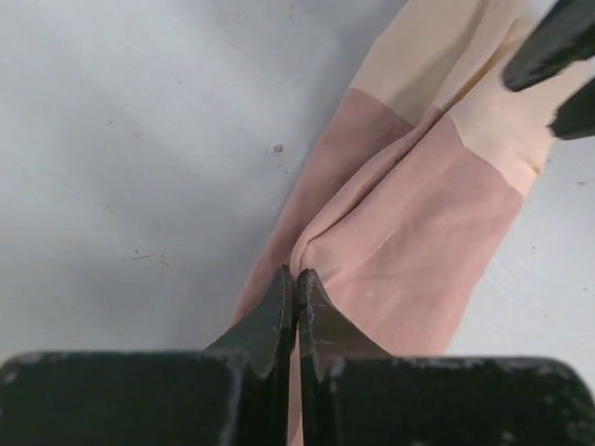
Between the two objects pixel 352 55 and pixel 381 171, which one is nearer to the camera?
pixel 381 171

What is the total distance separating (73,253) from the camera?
16.5 centimetres

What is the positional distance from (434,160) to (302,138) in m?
0.06

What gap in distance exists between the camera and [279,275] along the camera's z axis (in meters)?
0.14

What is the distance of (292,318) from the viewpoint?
105 mm

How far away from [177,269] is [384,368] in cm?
14.7

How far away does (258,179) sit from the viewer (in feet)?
0.58

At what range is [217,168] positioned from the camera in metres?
0.17

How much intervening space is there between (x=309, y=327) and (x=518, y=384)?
0.06 meters

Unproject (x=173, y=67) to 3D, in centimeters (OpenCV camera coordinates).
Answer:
(-5.1, -6.4, 17.4)

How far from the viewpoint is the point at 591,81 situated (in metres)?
0.12

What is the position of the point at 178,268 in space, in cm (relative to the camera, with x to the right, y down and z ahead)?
(-4.8, 1.8, 17.0)

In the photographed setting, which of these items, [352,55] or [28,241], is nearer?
[28,241]

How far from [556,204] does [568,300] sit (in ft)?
0.15

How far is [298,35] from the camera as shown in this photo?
183 mm

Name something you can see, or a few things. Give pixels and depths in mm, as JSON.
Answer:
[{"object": "pink underwear", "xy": [417, 239], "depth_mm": 164}]

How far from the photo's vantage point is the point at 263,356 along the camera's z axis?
77mm

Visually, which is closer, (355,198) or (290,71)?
(355,198)
